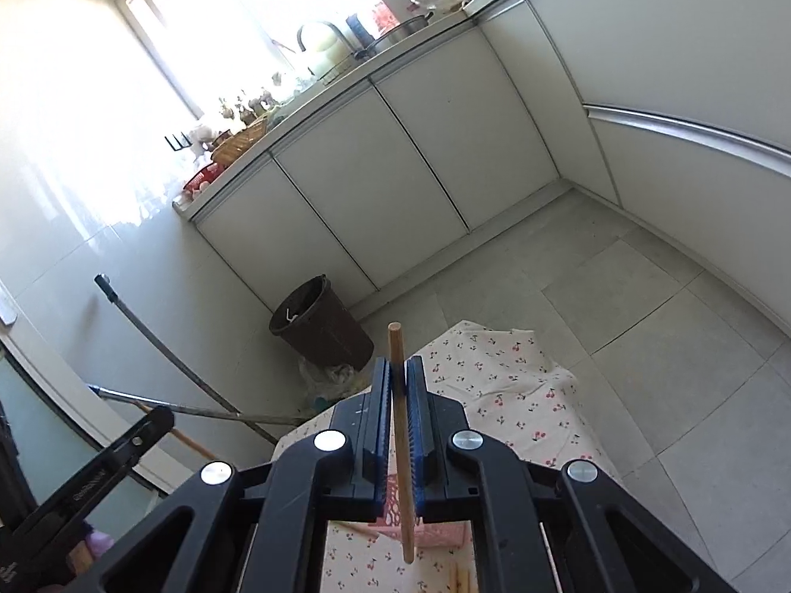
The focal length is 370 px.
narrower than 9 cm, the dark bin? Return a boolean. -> false
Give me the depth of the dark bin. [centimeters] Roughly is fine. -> 110
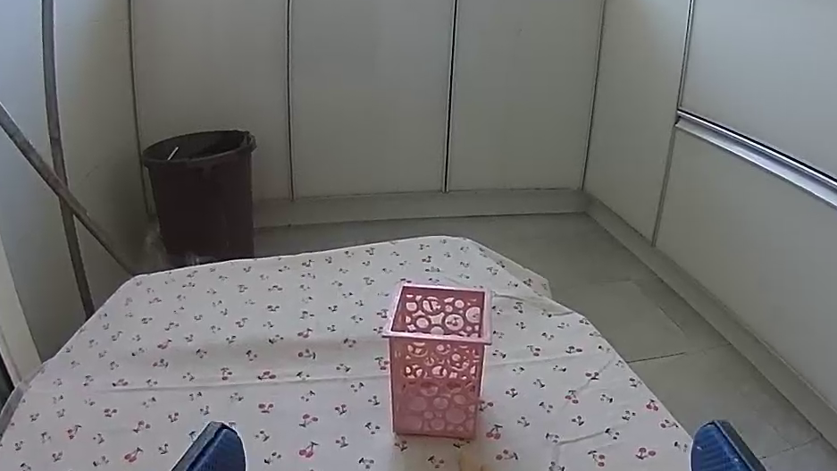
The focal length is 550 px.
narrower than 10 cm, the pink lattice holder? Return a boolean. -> true
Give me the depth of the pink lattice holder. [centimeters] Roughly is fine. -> 39
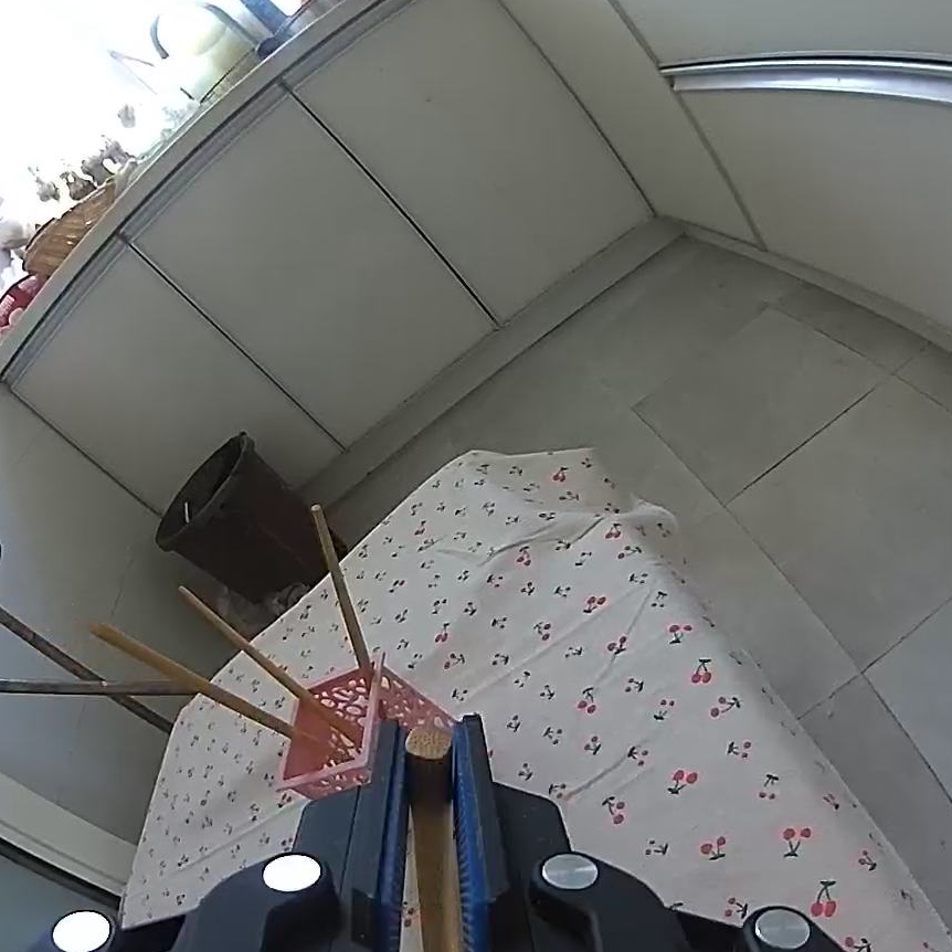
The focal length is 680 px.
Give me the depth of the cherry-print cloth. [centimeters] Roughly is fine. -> 51
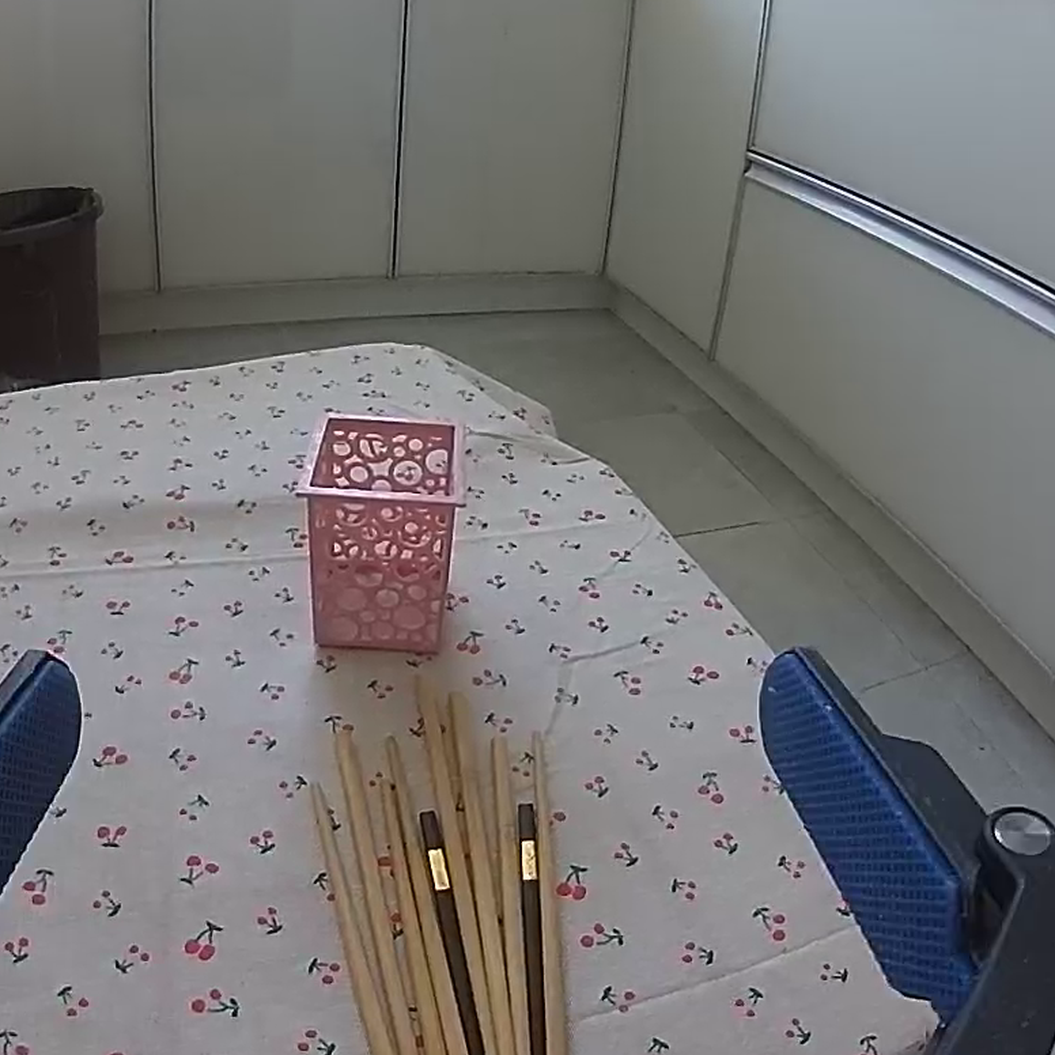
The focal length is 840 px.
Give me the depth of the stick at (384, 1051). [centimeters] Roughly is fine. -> 24
